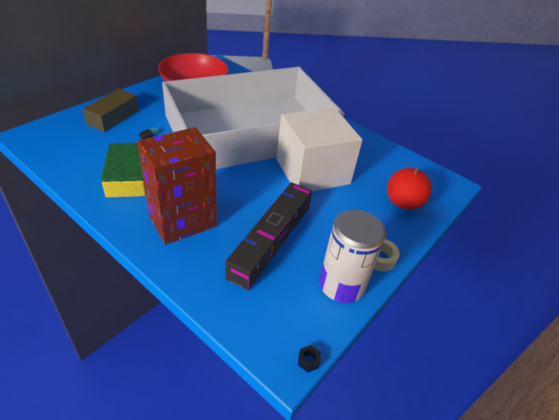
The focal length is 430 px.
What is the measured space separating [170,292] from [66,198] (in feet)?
0.854

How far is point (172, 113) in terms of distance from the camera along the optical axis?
32.09 inches

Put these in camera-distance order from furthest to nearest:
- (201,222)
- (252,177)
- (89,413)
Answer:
(89,413) → (252,177) → (201,222)

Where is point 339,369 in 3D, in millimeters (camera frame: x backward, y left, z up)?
(-1507, -212, -559)

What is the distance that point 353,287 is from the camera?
56.6 cm

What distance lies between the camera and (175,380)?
1.427 metres

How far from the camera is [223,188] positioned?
74.5cm

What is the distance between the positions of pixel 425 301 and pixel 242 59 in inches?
56.67

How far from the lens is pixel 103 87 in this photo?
98.3 centimetres

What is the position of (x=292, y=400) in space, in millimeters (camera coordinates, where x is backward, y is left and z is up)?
(-492, -15, -218)

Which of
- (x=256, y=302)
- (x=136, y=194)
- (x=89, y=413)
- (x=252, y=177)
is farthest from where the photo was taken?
(x=89, y=413)

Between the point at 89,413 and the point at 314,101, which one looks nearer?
the point at 314,101

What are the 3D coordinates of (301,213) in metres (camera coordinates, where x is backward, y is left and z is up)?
(-0.695, -0.036, -0.006)

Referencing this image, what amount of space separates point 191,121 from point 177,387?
3.086 ft

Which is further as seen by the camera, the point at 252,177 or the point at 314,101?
the point at 314,101

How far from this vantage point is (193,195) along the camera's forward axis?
607 millimetres

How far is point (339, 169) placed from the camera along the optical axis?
747 mm

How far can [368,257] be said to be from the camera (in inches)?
20.76

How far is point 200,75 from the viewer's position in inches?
40.18

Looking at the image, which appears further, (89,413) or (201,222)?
(89,413)

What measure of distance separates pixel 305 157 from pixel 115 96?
0.428 metres

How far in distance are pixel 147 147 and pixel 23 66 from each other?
0.454 metres

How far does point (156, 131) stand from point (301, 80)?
0.334 m
